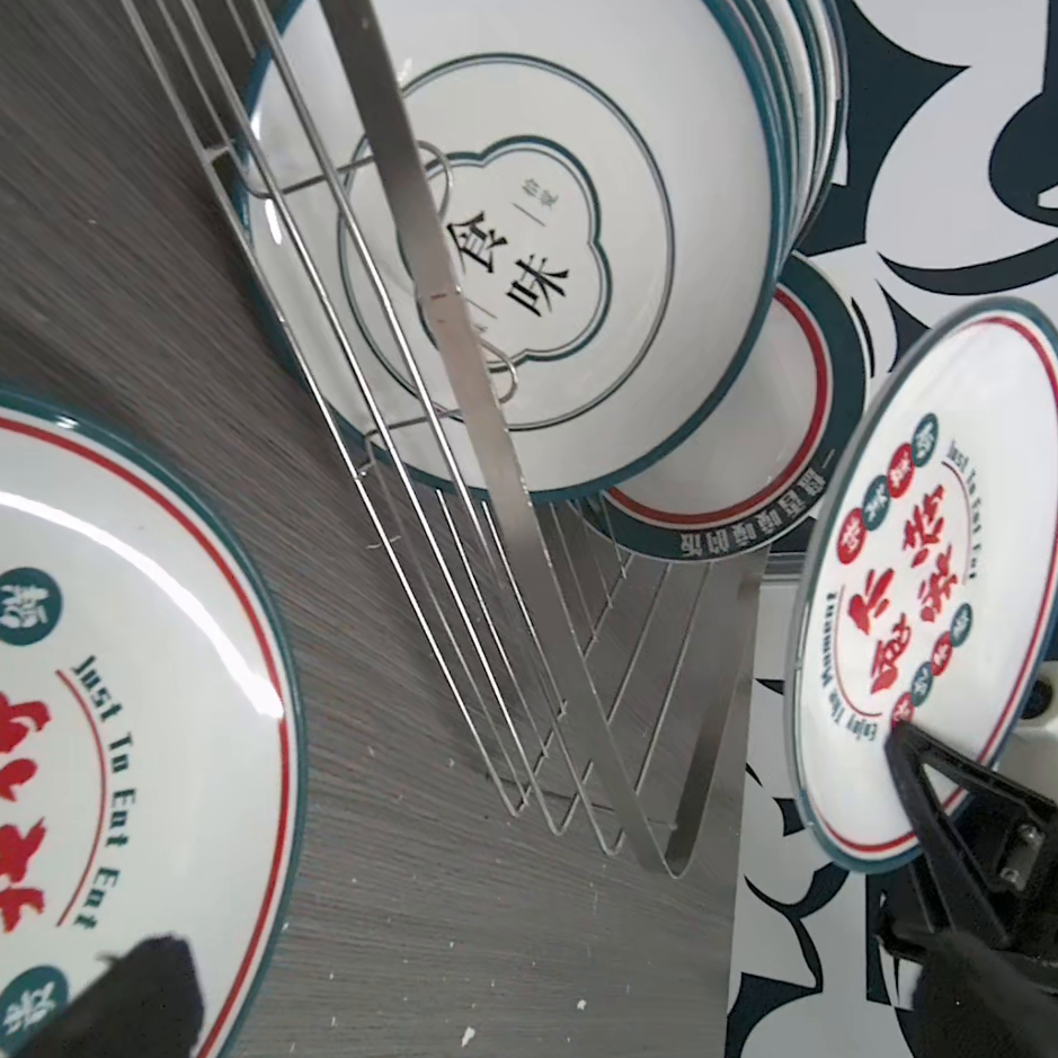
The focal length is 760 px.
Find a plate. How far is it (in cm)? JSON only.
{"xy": [928, 593], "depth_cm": 30.3}
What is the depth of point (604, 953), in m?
0.53
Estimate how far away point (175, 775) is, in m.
0.22
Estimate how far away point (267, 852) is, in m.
0.24
